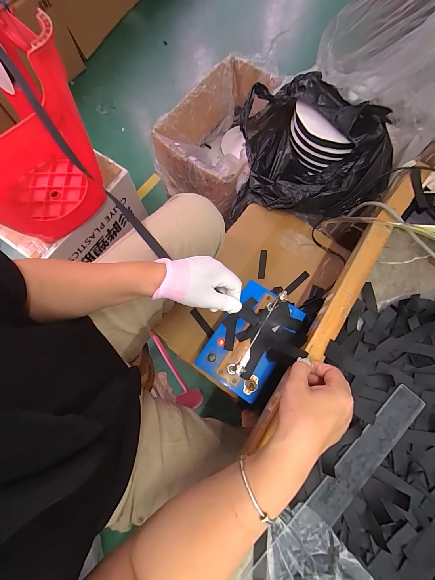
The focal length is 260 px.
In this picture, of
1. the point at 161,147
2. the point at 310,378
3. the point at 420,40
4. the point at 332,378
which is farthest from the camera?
the point at 161,147

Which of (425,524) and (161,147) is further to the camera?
(161,147)

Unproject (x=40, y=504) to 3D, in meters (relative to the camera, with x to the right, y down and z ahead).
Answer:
(-0.125, 0.152, 0.183)

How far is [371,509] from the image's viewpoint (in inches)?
12.12

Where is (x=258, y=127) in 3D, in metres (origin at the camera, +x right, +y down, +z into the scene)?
(0.111, -0.436, 0.696)

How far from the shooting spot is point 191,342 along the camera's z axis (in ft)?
1.788

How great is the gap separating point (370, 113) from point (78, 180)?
0.846 m

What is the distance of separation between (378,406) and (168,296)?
0.310 m

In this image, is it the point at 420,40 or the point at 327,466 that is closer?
the point at 327,466

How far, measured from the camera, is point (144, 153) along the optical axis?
1.298 meters

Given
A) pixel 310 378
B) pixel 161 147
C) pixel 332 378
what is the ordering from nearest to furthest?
pixel 332 378 < pixel 310 378 < pixel 161 147

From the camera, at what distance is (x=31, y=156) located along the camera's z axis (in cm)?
78.0

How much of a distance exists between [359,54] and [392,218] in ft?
1.147

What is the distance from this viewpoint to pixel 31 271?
326mm

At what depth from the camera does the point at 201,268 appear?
0.345 meters

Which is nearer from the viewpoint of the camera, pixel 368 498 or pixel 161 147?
pixel 368 498

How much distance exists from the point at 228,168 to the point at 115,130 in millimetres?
824

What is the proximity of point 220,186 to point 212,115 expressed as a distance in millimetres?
369

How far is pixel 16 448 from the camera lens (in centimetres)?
18.5

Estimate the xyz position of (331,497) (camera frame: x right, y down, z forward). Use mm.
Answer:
(138, 251, 315)

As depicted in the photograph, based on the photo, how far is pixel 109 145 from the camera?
1.340 m

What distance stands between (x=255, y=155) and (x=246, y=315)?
0.460 metres

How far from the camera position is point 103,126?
4.377 feet
